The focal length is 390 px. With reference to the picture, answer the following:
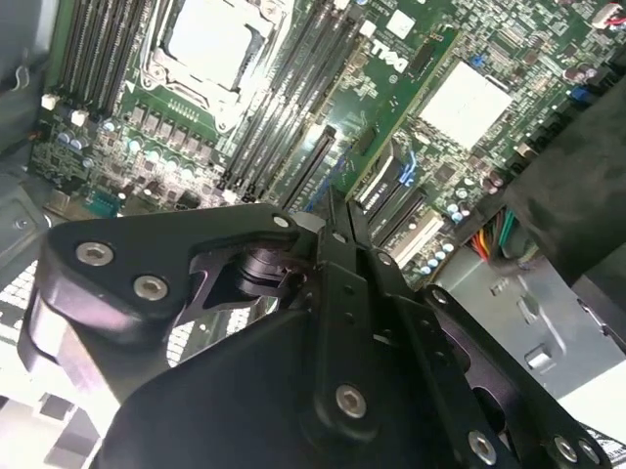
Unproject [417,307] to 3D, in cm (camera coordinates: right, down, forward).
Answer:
(2.8, 2.0, 10.2)

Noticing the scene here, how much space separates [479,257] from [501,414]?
0.213m

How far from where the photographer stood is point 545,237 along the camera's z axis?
21.3 cm

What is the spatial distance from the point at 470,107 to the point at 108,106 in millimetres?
244

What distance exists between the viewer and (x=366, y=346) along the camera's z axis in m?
0.079

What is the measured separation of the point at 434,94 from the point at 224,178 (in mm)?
158

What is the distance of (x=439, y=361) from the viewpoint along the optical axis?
0.273 feet

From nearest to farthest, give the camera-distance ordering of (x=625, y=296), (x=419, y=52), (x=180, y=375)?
(x=180, y=375)
(x=625, y=296)
(x=419, y=52)

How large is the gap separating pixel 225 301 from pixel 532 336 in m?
0.194

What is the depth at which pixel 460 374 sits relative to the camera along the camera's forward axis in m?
0.082

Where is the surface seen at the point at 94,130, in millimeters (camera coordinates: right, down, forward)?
(-156, -73, 276)

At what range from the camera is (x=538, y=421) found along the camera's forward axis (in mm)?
85

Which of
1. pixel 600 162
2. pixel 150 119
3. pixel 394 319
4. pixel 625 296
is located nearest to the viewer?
pixel 394 319

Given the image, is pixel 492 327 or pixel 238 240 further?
pixel 492 327

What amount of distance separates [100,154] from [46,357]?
0.253 meters

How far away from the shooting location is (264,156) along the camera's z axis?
0.282 meters

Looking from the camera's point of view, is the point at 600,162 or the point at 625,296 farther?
the point at 600,162

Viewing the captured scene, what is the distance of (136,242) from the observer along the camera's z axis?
0.264ft

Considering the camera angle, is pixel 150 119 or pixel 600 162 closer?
pixel 600 162

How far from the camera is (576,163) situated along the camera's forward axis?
21.6cm

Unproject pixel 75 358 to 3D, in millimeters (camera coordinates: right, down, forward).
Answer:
(-42, 23, 69)

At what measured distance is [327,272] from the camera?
0.322 feet

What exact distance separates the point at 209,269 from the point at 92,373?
0.037 meters
